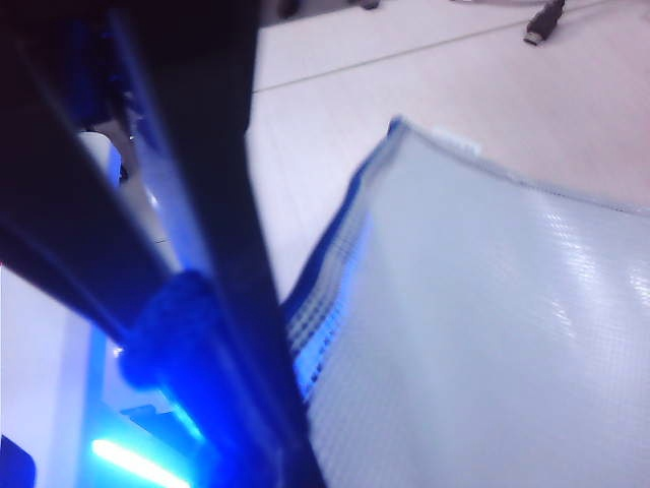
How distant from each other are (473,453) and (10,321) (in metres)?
0.33

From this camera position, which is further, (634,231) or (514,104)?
(514,104)

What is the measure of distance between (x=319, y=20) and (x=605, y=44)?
10.76 inches

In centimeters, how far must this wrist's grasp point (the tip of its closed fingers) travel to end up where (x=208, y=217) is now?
5.4

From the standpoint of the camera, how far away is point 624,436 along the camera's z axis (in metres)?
0.25

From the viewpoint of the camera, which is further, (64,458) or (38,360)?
(38,360)

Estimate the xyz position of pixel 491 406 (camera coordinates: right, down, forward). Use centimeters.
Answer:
(9.0, 9.2, 26.1)

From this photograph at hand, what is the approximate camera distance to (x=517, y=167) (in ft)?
1.16

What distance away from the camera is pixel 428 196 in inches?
13.50

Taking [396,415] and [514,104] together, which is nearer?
[396,415]

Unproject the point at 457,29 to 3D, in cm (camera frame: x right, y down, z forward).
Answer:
(12.2, -20.5, 44.9)

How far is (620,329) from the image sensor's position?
10.93 inches

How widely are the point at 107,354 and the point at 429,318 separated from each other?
230 mm

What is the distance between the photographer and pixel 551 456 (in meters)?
0.24

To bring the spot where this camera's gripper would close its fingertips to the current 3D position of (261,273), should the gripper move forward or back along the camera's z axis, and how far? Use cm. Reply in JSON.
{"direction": "back", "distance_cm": 3.5}

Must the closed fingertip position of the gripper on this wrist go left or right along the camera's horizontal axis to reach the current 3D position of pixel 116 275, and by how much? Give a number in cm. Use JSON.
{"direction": "left", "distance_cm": 1.7}

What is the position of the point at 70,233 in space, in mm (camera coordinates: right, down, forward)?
(-31, -1, 55)

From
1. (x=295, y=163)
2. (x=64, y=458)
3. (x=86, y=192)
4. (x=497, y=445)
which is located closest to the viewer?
(x=86, y=192)

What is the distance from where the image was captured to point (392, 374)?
26.5 centimetres

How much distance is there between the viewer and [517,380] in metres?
0.27

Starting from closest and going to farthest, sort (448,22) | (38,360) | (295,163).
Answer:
(38,360) → (295,163) → (448,22)

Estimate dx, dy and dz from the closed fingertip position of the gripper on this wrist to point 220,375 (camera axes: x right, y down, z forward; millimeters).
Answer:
(-5, -21, -38)

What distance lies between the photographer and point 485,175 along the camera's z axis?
1.148ft

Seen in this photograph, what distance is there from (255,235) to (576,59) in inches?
17.35

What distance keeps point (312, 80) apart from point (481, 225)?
0.22 meters

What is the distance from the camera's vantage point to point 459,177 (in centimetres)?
35.1

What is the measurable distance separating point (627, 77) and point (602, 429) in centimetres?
29.3
